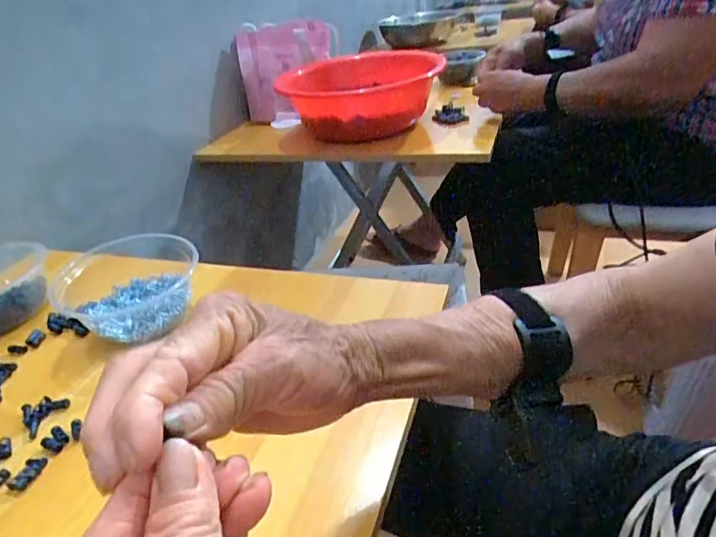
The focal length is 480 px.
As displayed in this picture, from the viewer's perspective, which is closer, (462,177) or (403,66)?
(403,66)

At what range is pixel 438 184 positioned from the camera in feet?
4.334

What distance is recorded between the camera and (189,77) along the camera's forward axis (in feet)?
3.288

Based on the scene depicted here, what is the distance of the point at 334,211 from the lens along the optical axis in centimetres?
155.0

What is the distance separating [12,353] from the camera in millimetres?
491

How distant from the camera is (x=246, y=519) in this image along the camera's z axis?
0.575 ft

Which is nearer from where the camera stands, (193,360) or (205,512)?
(205,512)

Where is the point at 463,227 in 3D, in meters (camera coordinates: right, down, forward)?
(0.305, -0.117, 1.400)

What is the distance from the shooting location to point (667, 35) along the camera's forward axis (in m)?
0.659

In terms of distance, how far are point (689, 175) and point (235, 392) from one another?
83.7 centimetres

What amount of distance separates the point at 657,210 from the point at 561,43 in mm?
432

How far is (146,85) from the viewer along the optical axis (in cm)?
101.2

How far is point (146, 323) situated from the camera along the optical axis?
1.582 feet

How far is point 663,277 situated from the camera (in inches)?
11.90

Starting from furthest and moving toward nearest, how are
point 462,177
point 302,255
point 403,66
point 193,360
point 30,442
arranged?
point 302,255 → point 462,177 → point 403,66 → point 30,442 → point 193,360

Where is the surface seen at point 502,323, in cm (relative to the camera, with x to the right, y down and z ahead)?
(8.9, 3.4, 29.9)

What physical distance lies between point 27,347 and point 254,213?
0.941 m

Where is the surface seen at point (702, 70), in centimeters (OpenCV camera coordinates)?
(49.3, -28.4, 69.1)

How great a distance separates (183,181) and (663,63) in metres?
0.991

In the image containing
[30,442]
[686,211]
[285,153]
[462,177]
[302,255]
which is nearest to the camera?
[30,442]

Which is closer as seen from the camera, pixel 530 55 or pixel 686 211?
pixel 686 211

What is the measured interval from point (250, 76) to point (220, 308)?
104.7 cm

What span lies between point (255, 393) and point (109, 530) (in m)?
0.067
